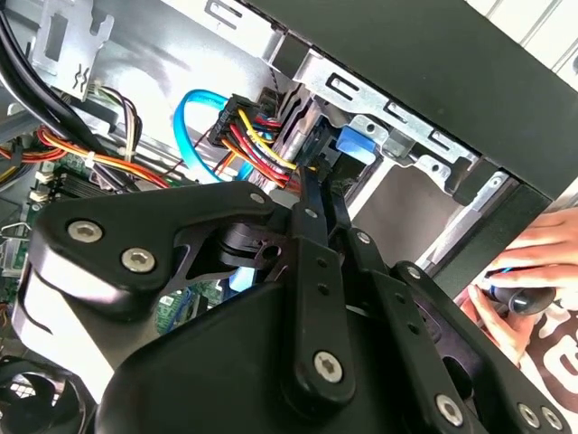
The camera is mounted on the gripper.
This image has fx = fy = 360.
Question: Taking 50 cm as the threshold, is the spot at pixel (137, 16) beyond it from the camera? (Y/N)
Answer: N

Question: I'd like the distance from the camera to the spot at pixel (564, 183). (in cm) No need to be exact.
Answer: 15 cm

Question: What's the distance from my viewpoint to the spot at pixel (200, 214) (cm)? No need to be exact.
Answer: 9 cm

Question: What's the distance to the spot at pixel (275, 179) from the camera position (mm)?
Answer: 166 mm

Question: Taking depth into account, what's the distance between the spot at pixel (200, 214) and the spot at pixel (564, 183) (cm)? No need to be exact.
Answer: 15 cm

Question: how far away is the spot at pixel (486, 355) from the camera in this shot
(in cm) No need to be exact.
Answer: 9 cm

